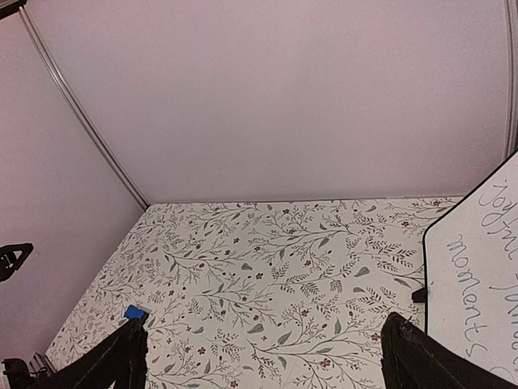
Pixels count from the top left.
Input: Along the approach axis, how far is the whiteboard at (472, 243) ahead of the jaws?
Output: Roughly 7.8 inches.
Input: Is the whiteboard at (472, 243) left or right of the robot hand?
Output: Right.
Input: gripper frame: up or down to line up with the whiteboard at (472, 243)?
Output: Down.
